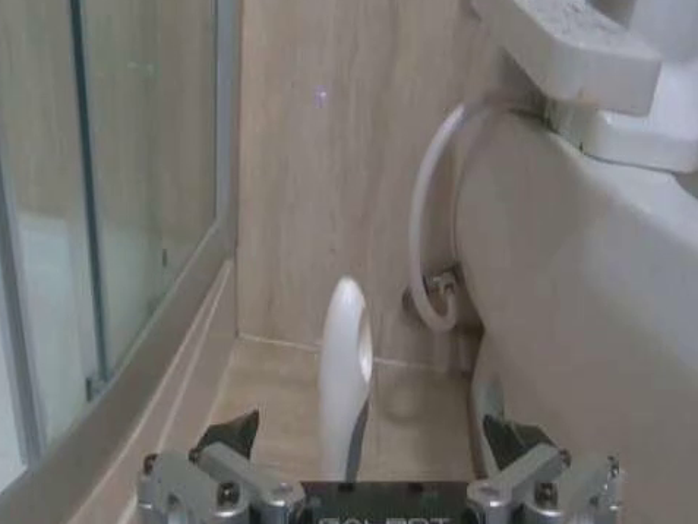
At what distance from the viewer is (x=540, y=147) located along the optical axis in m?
0.441

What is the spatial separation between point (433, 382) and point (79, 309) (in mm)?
526

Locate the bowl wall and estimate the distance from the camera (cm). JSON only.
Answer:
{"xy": [613, 318], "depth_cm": 32.9}

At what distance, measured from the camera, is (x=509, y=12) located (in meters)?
0.356

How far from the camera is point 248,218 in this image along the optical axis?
726 mm

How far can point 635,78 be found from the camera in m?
0.261

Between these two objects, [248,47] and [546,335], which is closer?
[546,335]

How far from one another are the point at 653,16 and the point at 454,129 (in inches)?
7.73

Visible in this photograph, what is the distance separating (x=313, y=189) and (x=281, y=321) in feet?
0.547

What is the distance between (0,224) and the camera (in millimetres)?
326

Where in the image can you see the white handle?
[343,387]

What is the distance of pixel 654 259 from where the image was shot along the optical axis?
29.9cm

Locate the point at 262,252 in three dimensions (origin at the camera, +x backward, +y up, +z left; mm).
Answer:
(-736, 11, 135)

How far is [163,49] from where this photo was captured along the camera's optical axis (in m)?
0.580

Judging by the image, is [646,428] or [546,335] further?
[546,335]

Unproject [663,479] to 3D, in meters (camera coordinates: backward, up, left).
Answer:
(-0.289, -0.101, -0.195)

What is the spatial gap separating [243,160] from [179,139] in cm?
9.8

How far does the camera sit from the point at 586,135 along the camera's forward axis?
39.2 centimetres

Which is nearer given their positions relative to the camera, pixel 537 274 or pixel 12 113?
pixel 12 113
